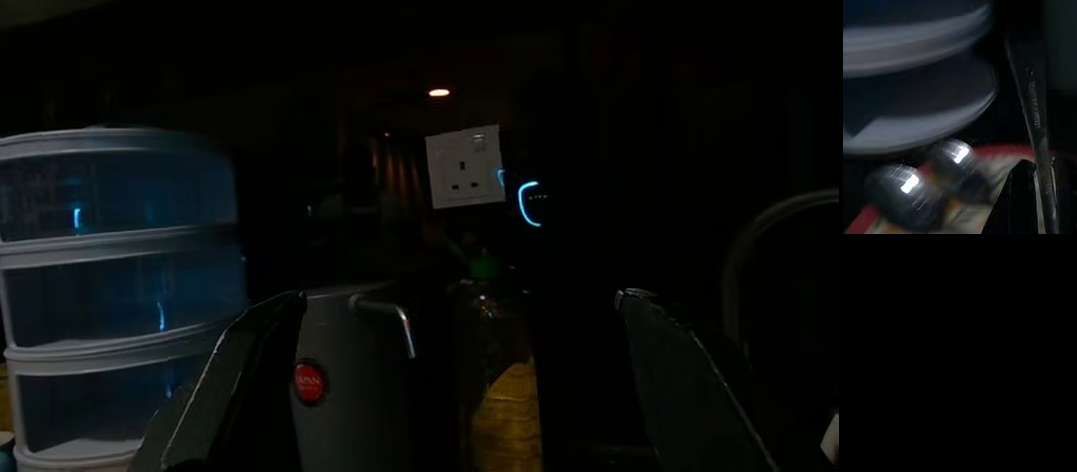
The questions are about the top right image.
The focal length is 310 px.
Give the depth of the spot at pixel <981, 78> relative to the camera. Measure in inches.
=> 15.3 inches or so.
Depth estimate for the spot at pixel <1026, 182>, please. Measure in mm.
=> Roughly 88 millimetres from the viewpoint.
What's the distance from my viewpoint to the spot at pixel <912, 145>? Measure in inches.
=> The camera is 12.6 inches from the spot at pixel <912, 145>.
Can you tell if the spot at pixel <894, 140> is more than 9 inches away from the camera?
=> Yep
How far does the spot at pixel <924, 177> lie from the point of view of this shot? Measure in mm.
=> Its depth is about 283 millimetres.
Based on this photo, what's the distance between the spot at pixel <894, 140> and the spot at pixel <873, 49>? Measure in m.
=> It's about 0.090 metres.
